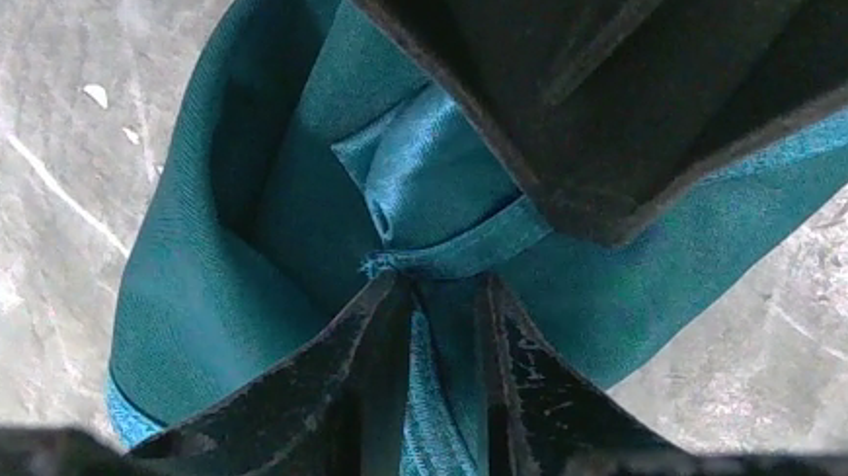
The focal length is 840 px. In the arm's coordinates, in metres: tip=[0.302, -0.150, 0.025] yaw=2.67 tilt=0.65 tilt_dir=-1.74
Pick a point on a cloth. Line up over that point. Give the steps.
Cloth: at (336, 182)
Where the gripper would land: (441, 287)
Gap right in the image ≈ -0.018 m
Gap up in the image ≈ 0.019 m
Image right, in the arm's axes = (cos(yaw), sin(yaw)) = (cos(2.67), sin(2.67)) = (-0.891, 0.454)
Image up, in the arm's axes = (-sin(yaw), cos(yaw)) = (-0.454, -0.891)
Move = gap right * image right + gap up * image up = -0.018 * (-0.891, 0.454) + 0.019 * (-0.454, -0.891) = (0.007, -0.025) m
Goal = tip + move = (0.302, -0.150) + (0.007, -0.025) = (0.309, -0.175) m
Length of the move = sqrt(0.007^2 + (-0.025)^2) = 0.026 m
Already lined up (within 0.02 m)? 0.026 >= 0.02, so no
